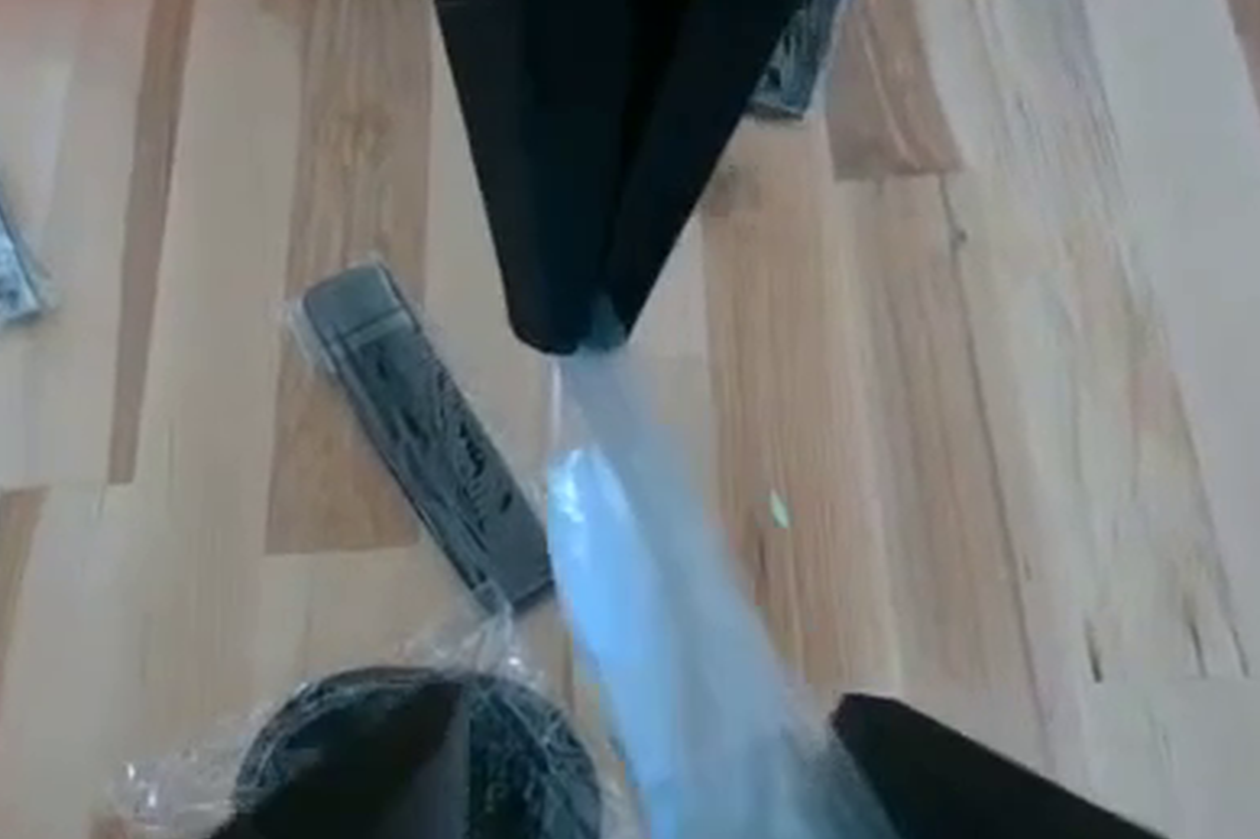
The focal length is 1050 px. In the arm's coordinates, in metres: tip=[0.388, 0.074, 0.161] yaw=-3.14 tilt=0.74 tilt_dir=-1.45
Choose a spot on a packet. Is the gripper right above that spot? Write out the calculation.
Packet: at (649, 639)
Spot straight below the gripper: (651, 724)
Error right in the image ≈ 0.001 m
Error up in the image ≈ 0.006 m
Image right, in the arm's axes = (cos(yaw), sin(yaw)) = (cos(-3.14), sin(-3.14)) = (-1.000, -0.002)
Image up, in the arm's axes = (-sin(yaw), cos(yaw)) = (0.002, -1.000)
Move = error right * image right + error up * image up = 0.001 * (-1.000, -0.002) + 0.006 * (0.002, -1.000) = (-0.001, -0.006) m
New position = tip + move = (0.388, 0.074) + (-0.001, -0.006) = (0.387, 0.068) m
Length of the move = sqrt((-0.001)^2 + (-0.006)^2) = 0.006 m
Lined up (within 0.02 m)? 0.006 < 0.02, so yes
